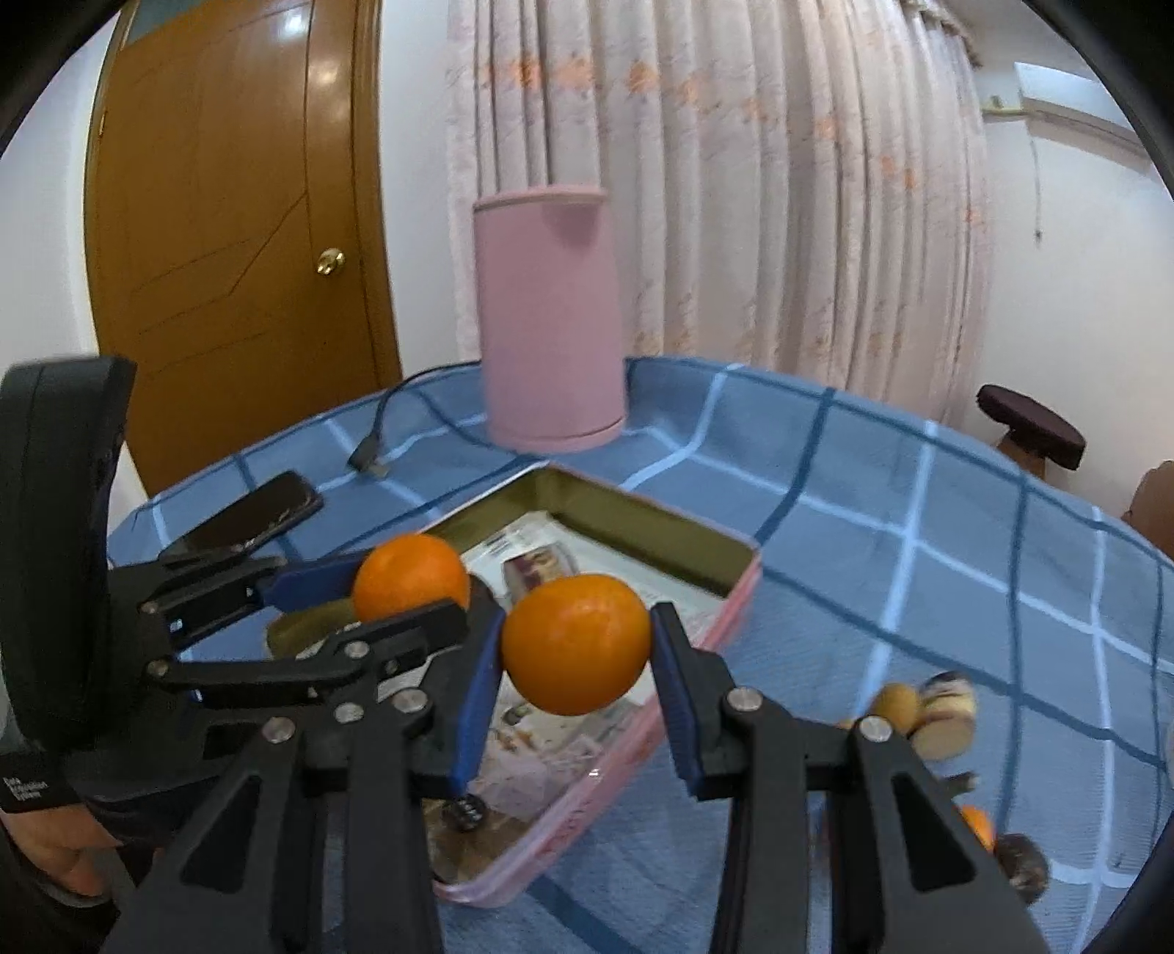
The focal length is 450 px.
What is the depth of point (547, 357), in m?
0.357
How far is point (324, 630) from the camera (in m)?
0.199
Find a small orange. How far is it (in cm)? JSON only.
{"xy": [577, 641], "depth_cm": 10.1}
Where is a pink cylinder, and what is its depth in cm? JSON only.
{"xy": [548, 282], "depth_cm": 32.3}
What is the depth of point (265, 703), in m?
0.087
